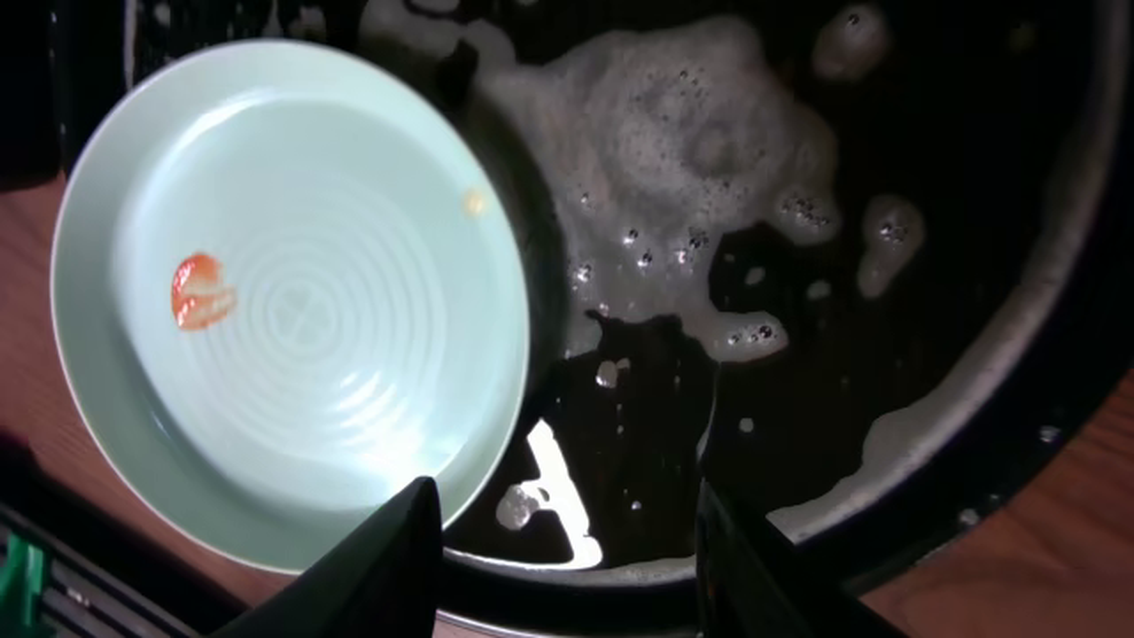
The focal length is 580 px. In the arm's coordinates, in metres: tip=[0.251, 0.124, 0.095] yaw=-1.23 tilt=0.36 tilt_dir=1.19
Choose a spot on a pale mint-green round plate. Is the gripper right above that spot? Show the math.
Pale mint-green round plate: pixel (273, 167)
Where the gripper would land: (646, 364)
Gap right in the image ≈ -0.136 m
Gap up in the image ≈ 0.065 m
Image right, in the arm's axes = (cos(yaw), sin(yaw)) = (cos(-1.23), sin(-1.23)) = (0.334, -0.942)
Image up, in the arm's axes = (-sin(yaw), cos(yaw)) = (0.942, 0.334)
Move = gap right × image right + gap up × image up = -0.136 × (0.334, -0.942) + 0.065 × (0.942, 0.334) = (0.016, 0.150) m
New position = tip + move = (0.251, 0.124) + (0.016, 0.150) = (0.267, 0.274) m
Length of the move = √(0.016² + 0.150²) = 0.151 m
Lined up (within 0.02 m)? 0.151 ≥ 0.02, so no
